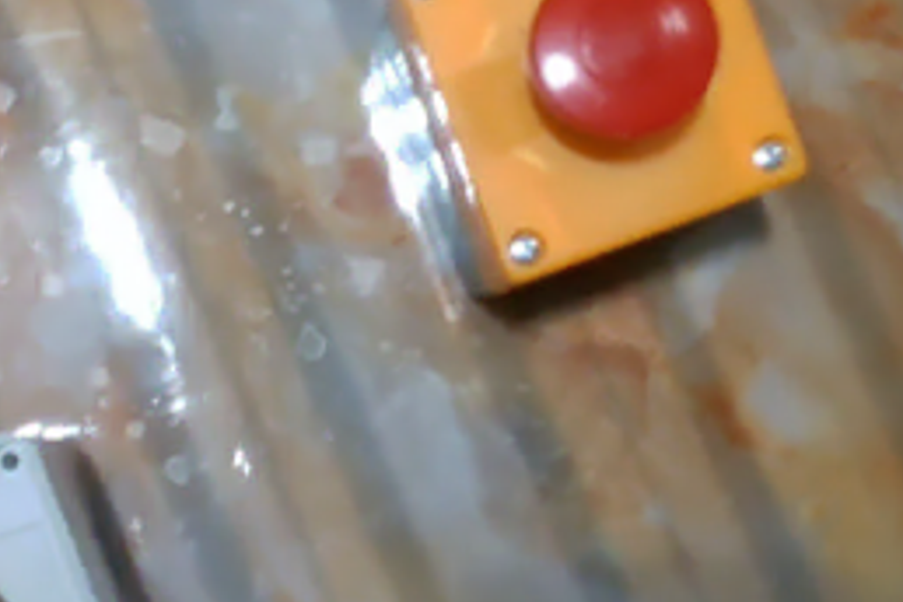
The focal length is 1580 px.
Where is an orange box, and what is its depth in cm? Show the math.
Pixel: (561, 194)
Opposite edges: (436, 131), (751, 13)
Span in the image = sqrt((751 - 436)**2 + (131 - 13)**2) = 336 px
Actual span ~ 7.4 cm
Distance from the camera = focal length * actual span / span in the image = 1580 * 7.4 / 336 = 34.8 cm
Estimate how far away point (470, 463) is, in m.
0.419
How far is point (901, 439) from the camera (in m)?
0.419
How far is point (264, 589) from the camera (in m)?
0.419
